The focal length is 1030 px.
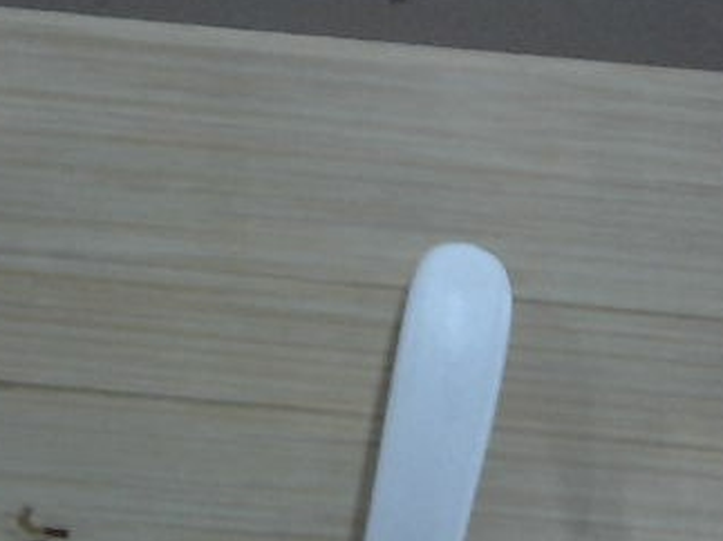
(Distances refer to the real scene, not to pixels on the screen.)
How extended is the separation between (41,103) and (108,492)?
6.8 cm

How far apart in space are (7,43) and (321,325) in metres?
0.071

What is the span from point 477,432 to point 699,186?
0.185ft

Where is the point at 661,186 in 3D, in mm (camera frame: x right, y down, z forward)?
(51, -14, 176)

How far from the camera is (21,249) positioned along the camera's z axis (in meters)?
0.177

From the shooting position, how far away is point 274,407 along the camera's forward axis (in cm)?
18.1

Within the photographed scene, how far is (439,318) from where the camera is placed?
0.548 feet

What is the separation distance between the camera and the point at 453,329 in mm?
167

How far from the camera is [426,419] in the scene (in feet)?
0.544

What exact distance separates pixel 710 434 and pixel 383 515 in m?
0.060

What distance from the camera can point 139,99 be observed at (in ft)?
0.568

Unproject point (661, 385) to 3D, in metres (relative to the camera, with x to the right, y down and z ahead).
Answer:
(0.052, 0.020, 0.181)

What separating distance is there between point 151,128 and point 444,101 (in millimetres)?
50

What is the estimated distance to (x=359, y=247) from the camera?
177 mm

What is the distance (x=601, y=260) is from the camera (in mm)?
177

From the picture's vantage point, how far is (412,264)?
17.7cm

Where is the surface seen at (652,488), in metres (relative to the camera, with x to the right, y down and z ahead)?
(0.050, 0.037, 0.184)

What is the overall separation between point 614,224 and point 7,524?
0.116m
